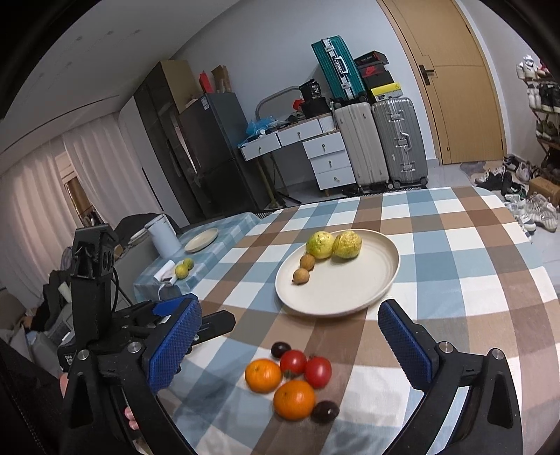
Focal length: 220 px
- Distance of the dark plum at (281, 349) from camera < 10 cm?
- No
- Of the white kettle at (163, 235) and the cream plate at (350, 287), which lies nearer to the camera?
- The cream plate
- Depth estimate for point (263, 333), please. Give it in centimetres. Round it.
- 30 cm
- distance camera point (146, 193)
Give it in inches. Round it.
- 120 in
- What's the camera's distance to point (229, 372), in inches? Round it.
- 10 in
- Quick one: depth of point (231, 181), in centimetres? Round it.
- 257 cm
